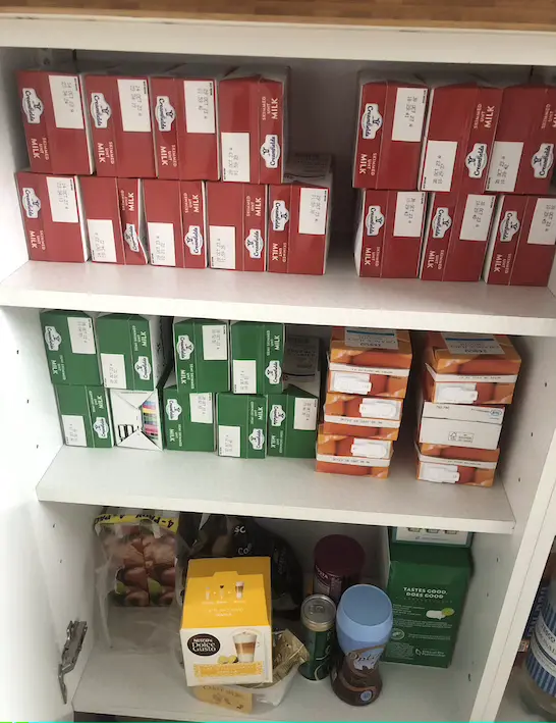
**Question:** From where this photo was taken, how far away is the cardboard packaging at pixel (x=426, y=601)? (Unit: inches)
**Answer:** 48.3

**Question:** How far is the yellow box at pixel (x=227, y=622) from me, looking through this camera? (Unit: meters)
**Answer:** 1.134

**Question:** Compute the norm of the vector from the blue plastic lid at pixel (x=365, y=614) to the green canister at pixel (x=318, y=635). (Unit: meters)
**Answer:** 0.075

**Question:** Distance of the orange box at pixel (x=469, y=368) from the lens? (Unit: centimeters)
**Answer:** 106.5

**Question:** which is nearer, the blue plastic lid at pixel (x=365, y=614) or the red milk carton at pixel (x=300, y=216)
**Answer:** red milk carton

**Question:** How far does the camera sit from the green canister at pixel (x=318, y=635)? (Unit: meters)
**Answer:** 1.221

